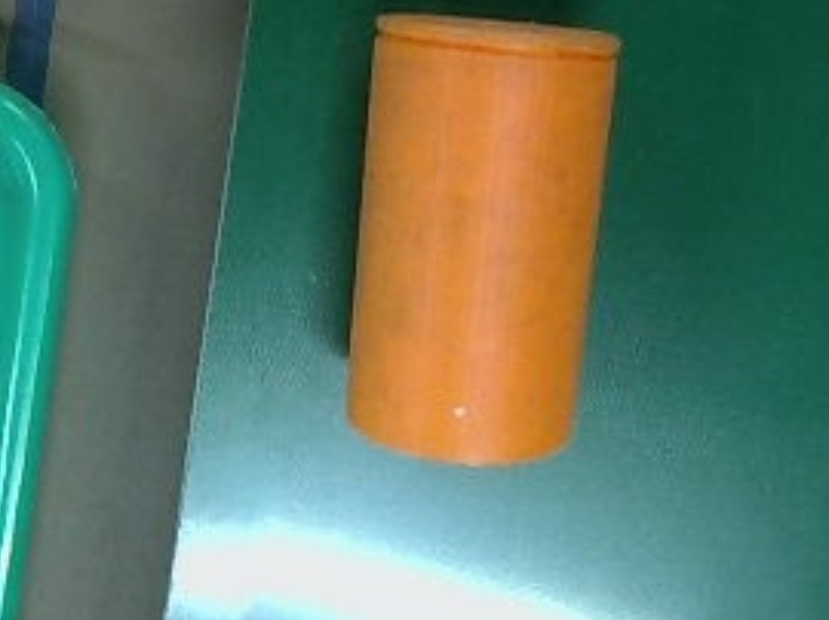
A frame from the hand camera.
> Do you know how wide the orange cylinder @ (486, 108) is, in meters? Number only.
0.045
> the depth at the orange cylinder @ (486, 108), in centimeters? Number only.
24.7
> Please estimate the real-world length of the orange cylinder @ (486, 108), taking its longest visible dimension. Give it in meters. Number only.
0.081
